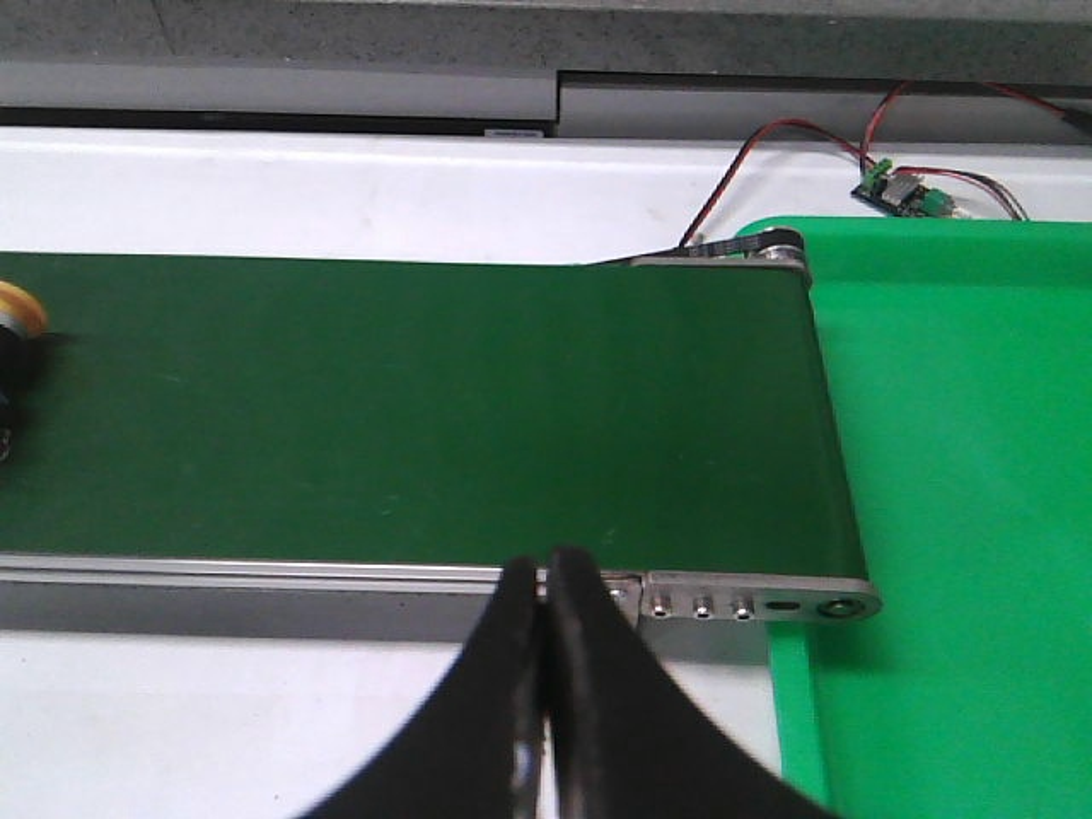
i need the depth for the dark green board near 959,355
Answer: 42.6 cm.
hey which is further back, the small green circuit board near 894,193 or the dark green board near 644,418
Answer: The small green circuit board.
